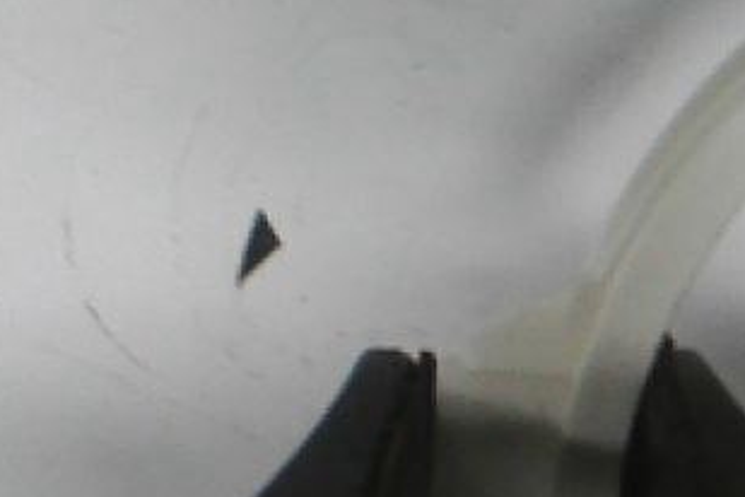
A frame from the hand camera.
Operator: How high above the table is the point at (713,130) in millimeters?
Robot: approx. 49 millimeters
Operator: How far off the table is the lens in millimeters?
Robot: approx. 155 millimeters
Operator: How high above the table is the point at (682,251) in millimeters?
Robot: approx. 50 millimeters
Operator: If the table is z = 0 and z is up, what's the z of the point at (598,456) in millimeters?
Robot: approx. 48 millimeters
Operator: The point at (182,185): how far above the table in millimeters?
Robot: approx. 0 millimeters
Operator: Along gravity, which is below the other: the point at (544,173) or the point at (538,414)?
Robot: the point at (544,173)
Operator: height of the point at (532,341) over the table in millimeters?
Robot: approx. 39 millimeters
